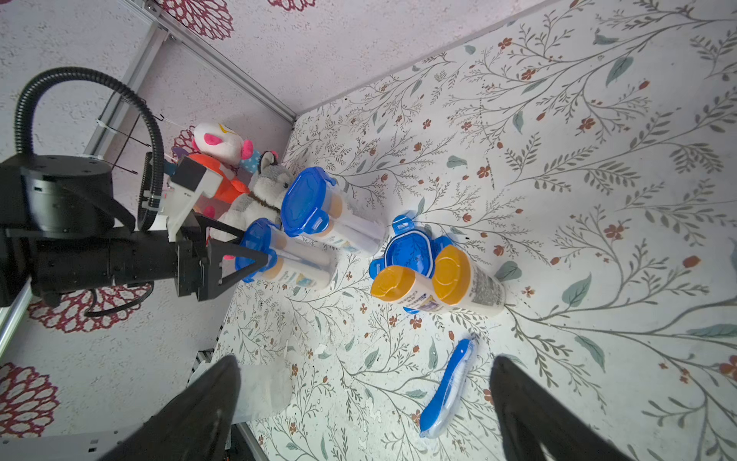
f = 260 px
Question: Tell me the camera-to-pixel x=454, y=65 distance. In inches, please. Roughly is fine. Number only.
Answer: 17

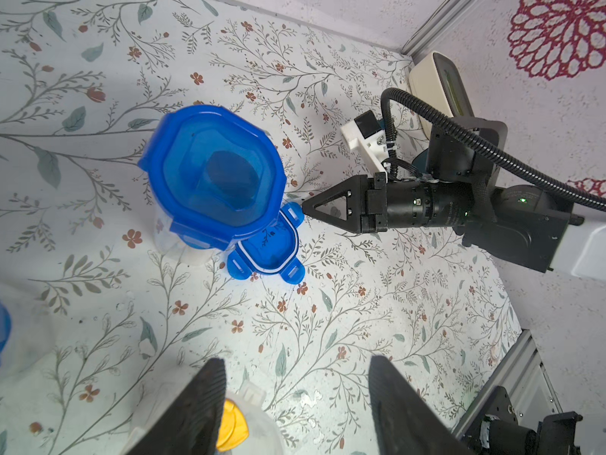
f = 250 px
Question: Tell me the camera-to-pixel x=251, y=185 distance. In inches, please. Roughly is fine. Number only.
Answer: 7

